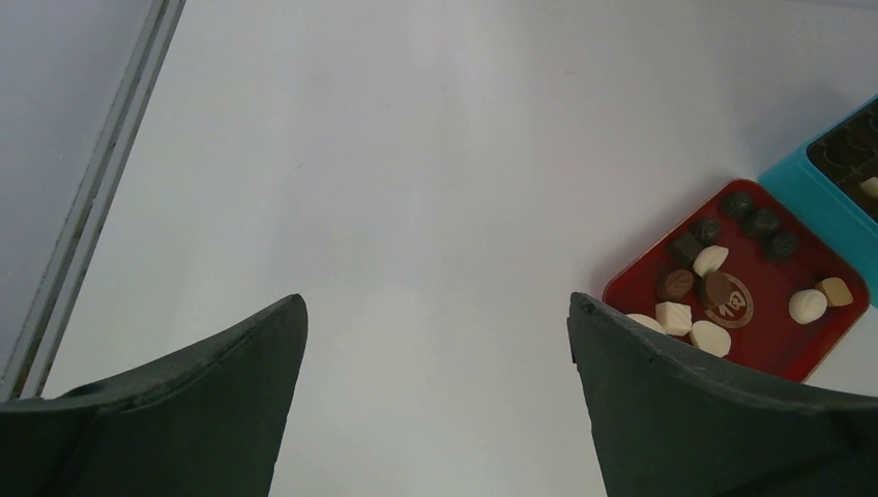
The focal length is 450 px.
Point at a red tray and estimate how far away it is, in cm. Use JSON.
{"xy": [782, 347], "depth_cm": 40.6}
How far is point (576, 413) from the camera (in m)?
0.366
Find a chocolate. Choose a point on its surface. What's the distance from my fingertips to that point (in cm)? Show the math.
Where the fingertips would meet: pixel (436, 303), depth ≈ 14.9 cm
Chocolate: pixel (675, 285), depth ≈ 40.4 cm
Ahead = object depth - fingertip depth = 40.4 - 14.9 = 25.5 cm
Right of the fingertips ≈ 21.6 cm
Down from the fingertips ≈ 1.4 cm
Straight-line distance = √(ahead² + right² + down²) = √(25.5² + 21.6² + 1.4²) = 33.4 cm
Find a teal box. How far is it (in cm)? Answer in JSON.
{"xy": [815, 180], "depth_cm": 42.3}
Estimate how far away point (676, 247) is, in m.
0.421
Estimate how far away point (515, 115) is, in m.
0.478
